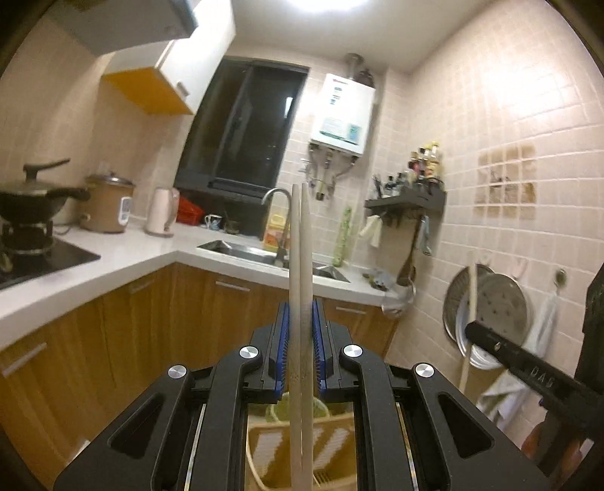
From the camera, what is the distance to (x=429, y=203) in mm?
829

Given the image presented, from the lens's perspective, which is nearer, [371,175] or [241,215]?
[371,175]

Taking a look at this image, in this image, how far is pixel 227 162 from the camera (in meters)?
1.431

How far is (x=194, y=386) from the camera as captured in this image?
0.209ft

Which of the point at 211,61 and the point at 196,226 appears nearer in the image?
the point at 211,61

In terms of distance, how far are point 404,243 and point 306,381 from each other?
1118mm

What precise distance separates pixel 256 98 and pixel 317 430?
178.1cm

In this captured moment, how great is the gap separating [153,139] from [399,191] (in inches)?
54.04

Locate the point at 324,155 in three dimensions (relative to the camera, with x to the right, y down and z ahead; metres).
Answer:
(0.142, -0.600, 1.381)

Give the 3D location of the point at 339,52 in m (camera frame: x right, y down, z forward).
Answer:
(0.279, -1.469, 1.241)

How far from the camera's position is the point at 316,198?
1455mm

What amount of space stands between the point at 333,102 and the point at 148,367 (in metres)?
1.719

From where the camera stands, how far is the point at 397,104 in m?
1.261

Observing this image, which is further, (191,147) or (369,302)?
(191,147)

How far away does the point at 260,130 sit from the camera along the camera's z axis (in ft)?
4.663

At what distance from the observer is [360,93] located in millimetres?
1247

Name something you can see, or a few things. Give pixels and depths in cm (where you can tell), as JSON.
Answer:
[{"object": "white counter", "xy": [124, 260], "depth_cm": 53.0}, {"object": "white water heater", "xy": [343, 113]}, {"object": "beige slotted basket", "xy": [334, 448]}, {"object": "dark window", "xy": [241, 124]}, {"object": "rice cooker", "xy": [107, 204], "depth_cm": 69.2}, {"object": "faucet", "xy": [286, 232]}]

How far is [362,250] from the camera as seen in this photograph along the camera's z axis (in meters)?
1.365
